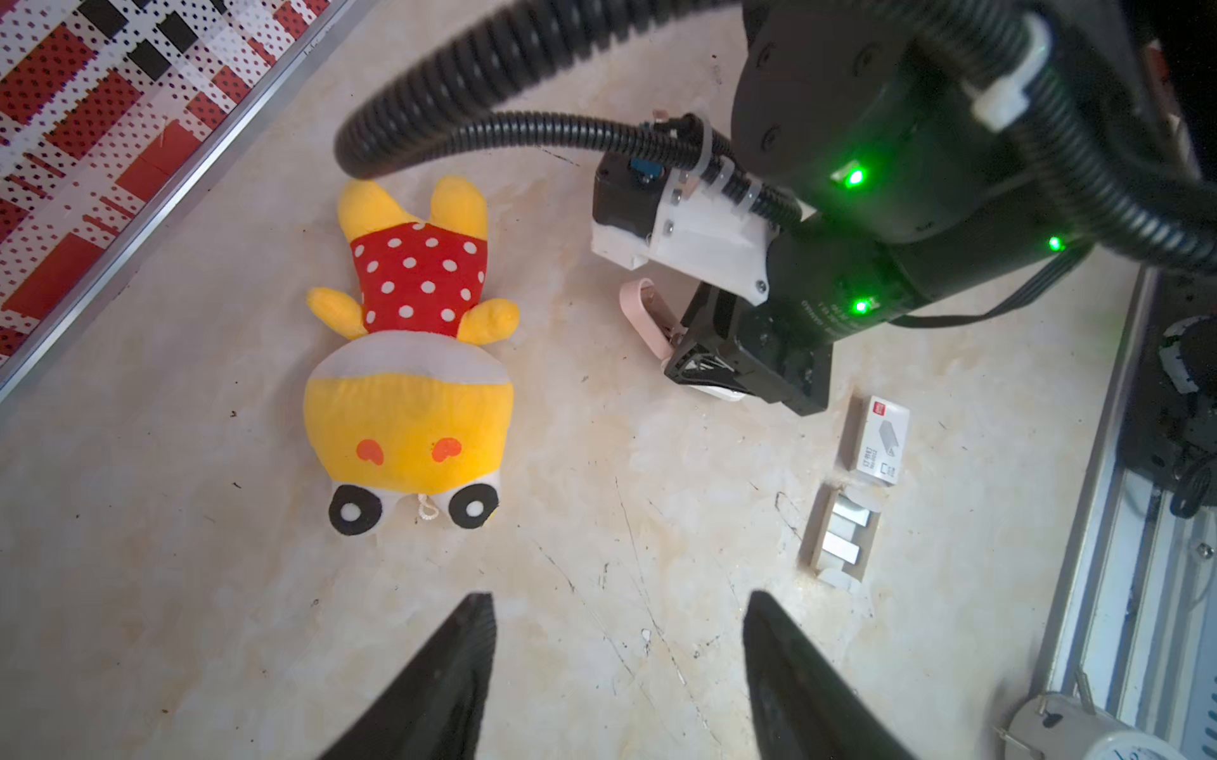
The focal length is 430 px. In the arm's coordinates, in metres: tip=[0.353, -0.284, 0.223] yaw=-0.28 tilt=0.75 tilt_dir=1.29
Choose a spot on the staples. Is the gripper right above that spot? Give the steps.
Staples: pixel (843, 532)
Spot straight below the gripper: (610, 544)
Error right in the picture ≈ 0.168 m
Error up in the picture ≈ 0.007 m
Picture right, in the arm's axes = (cos(yaw), sin(yaw)) = (cos(-0.28), sin(-0.28)) = (0.961, -0.276)
Picture up, in the arm's axes = (-sin(yaw), cos(yaw)) = (0.276, 0.961)
Move = error right · picture right + error up · picture up = 0.168 · (0.961, -0.276) + 0.007 · (0.276, 0.961) = (0.163, -0.040) m
Target = tip + move = (0.353, -0.284) + (0.163, -0.040) = (0.516, -0.324) m
Distance to move = √(0.163² + (-0.040)²) = 0.168 m
Lined up (within 0.02 m)? 0.168 ≥ 0.02, so no
